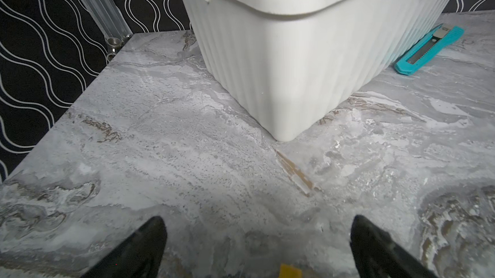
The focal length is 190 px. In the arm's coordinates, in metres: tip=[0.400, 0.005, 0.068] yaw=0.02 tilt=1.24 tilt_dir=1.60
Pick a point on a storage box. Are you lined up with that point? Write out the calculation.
Storage box: pixel (292, 49)
Spot straight below the gripper: (263, 255)
Gap right in the image ≈ 0.024 m
Gap up in the image ≈ 0.078 m
Image right, in the arm's axes = (cos(yaw), sin(yaw)) = (cos(0.02), sin(0.02)) = (1.000, 0.020)
Image up, in the arm's axes = (-sin(yaw), cos(yaw)) = (-0.020, 1.000)
Move = gap right · image right + gap up · image up = 0.024 · (1.000, 0.020) + 0.078 · (-0.020, 1.000) = (0.022, 0.078) m
New position = tip + move = (0.400, 0.005) + (0.022, 0.078) = (0.422, 0.083) m
Length of the move = √(0.022² + 0.078²) = 0.081 m
Lined up (within 0.02 m)? 0.081 ≥ 0.02, so no
